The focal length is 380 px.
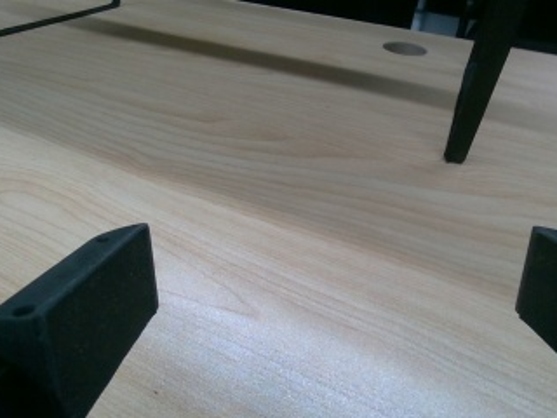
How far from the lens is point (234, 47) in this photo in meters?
0.540

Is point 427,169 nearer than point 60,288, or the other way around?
point 60,288

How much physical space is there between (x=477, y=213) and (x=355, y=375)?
6.50 inches

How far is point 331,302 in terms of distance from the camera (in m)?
0.208

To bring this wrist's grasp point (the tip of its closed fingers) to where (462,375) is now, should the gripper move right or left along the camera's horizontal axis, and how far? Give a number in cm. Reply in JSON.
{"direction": "right", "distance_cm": 7.2}

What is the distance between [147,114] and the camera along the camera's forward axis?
14.65 inches

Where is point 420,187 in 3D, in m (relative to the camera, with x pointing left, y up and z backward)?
(-0.114, 0.017, -0.296)

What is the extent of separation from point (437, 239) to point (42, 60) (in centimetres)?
48.8

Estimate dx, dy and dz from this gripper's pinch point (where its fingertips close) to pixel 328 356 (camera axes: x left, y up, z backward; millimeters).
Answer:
(-8, -65, -70)

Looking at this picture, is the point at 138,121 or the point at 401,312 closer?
the point at 401,312

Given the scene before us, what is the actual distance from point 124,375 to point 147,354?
1.3 centimetres

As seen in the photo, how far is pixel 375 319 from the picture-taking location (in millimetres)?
199

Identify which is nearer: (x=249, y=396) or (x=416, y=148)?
(x=249, y=396)

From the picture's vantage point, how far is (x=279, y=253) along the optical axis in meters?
0.236

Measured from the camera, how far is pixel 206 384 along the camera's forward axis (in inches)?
6.72

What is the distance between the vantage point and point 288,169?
0.309 metres

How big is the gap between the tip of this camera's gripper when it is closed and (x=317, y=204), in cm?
16.4

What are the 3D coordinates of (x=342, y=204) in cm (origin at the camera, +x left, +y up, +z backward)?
(-4.7, 0.3, -27.6)

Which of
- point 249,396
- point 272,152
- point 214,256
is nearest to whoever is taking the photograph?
point 249,396

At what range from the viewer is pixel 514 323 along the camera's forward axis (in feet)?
0.650

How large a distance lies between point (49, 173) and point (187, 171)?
0.326 feet

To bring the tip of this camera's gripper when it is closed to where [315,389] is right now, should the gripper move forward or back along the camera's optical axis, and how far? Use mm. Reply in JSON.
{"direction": "forward", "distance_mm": 58}

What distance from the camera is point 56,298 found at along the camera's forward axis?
6.4 centimetres

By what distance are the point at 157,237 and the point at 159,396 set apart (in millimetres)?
103

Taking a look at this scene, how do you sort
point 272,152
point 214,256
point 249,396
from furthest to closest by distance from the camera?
point 272,152, point 214,256, point 249,396

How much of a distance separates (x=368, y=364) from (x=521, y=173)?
23.9 centimetres

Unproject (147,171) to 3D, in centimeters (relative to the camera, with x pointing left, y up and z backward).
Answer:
(10.1, 2.9, -29.9)
